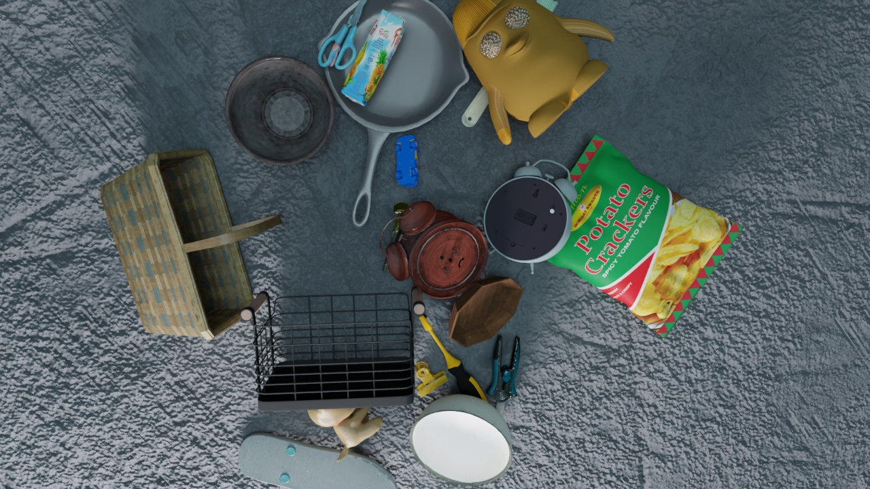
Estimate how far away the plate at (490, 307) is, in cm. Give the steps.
Edges: (511, 279), (453, 340)
Real size: about 12.6 cm
Size in the image = sqrt((511 - 453)^2 + (340 - 279)^2) = 84 px
Focal length: about 620 px
Depth = focal length * real size / size in the image = 620 * 12.6 / 84 = 93.0 cm
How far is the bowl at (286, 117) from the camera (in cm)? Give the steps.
Edges: (225, 110), (334, 110)
Real size: about 15.2 cm
Size in the image = 334 - 225 = 109 px
Depth = focal length * real size / size in the image = 620 * 15.2 / 109 = 86.5 cm
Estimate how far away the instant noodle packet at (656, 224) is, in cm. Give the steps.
Edges: (570, 172), (714, 268)
Real size: about 25.3 cm
Size in the image = sqrt((714 - 570)^2 + (268 - 172)^2) = 173 px
Depth = focal length * real size / size in the image = 620 * 25.3 / 173 = 90.7 cm
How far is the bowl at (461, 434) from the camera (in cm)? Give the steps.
Edges: (410, 439), (510, 439)
Real size: about 15.1 cm
Size in the image = 510 - 410 = 100 px
Depth = focal length * real size / size in the image = 620 * 15.1 / 100 = 93.6 cm
